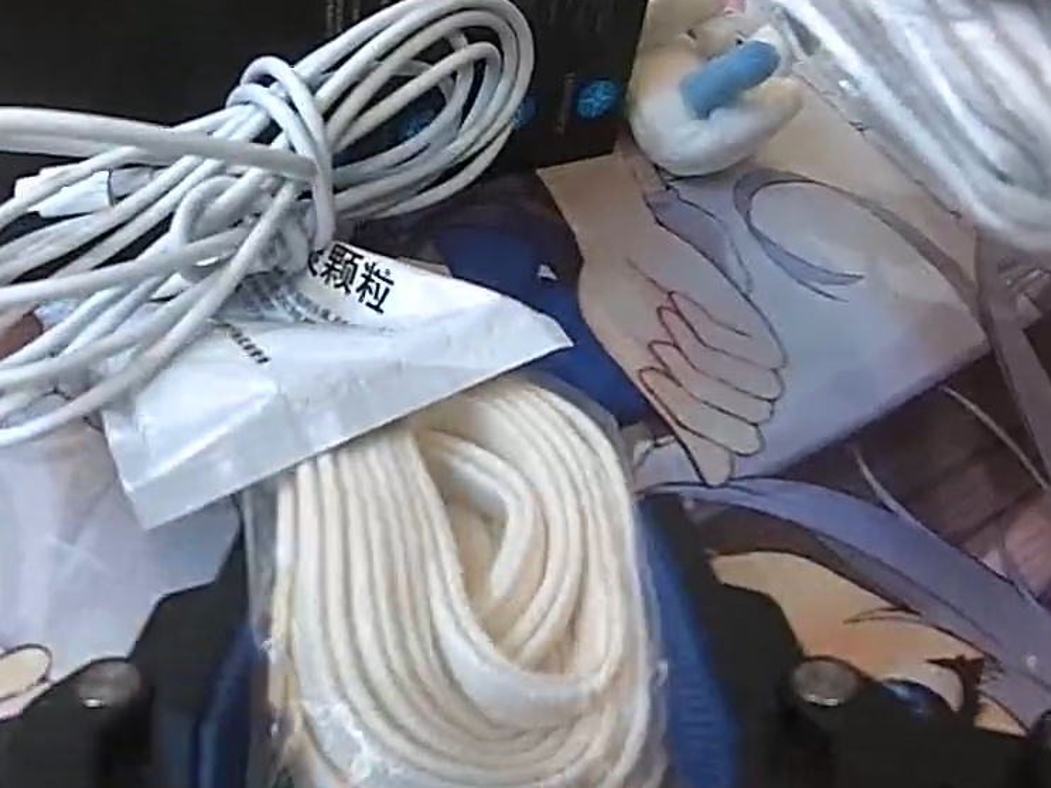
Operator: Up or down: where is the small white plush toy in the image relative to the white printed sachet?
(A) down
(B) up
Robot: B
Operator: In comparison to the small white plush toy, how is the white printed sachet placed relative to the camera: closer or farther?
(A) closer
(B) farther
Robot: A
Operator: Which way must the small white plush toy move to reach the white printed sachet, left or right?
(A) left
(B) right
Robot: A
